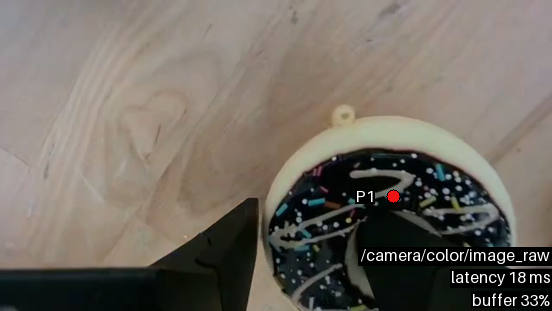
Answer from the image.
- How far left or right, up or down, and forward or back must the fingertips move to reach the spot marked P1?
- Measured from the fingertips in the gripper frame, the spot marked P1 lies 2.4 centimetres to the right, 1.7 centimetres up and 2.3 centimetres back.
